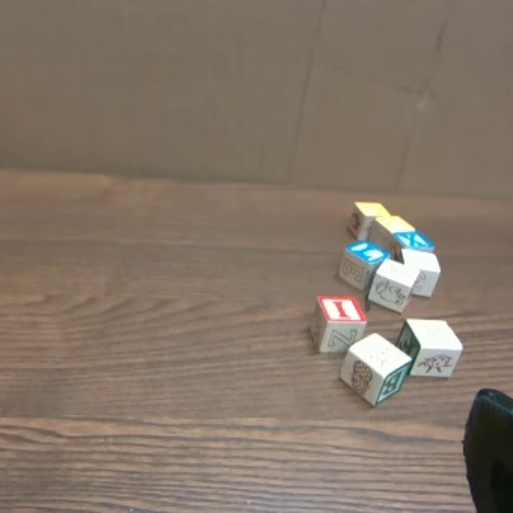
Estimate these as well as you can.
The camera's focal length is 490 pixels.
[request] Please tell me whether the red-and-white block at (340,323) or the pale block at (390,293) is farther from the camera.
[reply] the pale block
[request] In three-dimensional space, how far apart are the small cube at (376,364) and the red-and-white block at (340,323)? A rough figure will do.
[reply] 4 cm
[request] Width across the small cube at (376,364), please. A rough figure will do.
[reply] 4 cm
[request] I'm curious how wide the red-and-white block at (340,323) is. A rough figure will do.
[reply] 4 cm
